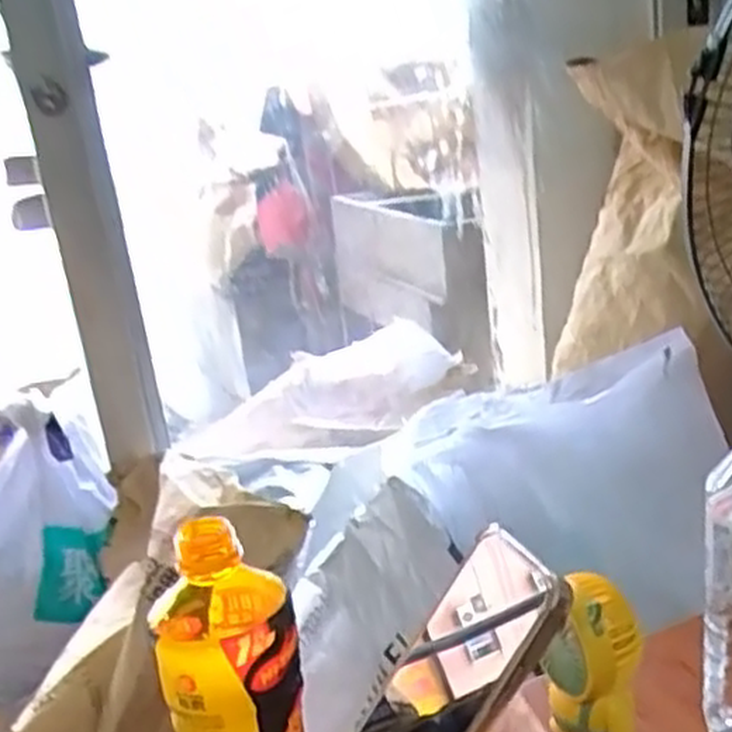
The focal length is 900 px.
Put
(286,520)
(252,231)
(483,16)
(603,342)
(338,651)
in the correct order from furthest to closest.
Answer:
(252,231), (483,16), (603,342), (286,520), (338,651)

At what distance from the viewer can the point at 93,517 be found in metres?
1.15

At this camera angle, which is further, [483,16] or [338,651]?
[483,16]

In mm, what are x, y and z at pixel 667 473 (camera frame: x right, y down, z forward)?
(362, 129, 1056)

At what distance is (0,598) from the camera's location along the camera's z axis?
3.677 ft

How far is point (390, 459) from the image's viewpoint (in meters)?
1.00

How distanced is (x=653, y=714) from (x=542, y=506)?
526 millimetres

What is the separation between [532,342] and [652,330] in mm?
635

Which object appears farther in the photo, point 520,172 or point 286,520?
point 520,172

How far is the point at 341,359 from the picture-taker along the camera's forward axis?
5.015 ft

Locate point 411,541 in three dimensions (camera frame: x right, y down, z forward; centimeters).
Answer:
(4.4, 16.7, 84.7)

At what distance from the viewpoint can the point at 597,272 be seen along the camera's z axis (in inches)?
47.94

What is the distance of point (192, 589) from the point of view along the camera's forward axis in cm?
46.5

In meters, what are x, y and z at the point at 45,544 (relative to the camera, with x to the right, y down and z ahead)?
(-0.381, 0.213, 1.090)

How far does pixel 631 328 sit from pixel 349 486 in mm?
420

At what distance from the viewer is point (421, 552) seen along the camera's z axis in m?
0.84

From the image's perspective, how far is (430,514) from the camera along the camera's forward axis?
892 millimetres

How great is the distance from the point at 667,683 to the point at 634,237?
731mm

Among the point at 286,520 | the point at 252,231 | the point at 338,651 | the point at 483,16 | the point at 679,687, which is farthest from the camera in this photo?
the point at 252,231

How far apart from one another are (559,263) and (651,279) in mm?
552

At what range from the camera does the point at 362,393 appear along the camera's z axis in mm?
1486

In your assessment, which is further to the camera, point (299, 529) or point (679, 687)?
point (299, 529)

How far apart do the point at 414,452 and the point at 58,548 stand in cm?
45.1
